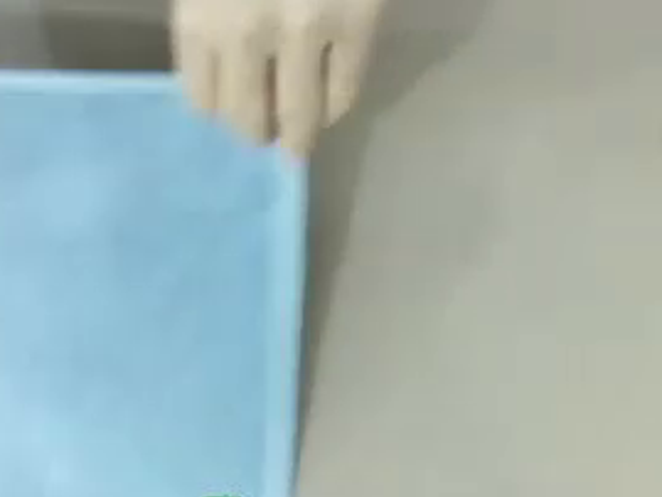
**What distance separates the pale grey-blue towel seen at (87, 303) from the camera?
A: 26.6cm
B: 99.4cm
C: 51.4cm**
C: 51.4cm

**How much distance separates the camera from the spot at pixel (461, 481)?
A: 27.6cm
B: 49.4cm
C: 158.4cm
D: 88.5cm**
B: 49.4cm

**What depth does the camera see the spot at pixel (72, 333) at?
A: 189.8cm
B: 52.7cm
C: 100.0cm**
B: 52.7cm

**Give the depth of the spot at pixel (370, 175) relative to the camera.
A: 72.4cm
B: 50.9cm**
B: 50.9cm

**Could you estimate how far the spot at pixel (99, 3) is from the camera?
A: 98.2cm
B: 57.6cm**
B: 57.6cm

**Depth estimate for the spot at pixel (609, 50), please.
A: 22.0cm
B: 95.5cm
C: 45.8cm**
C: 45.8cm

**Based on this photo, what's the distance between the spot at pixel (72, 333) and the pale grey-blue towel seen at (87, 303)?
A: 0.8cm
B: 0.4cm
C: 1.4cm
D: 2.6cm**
D: 2.6cm

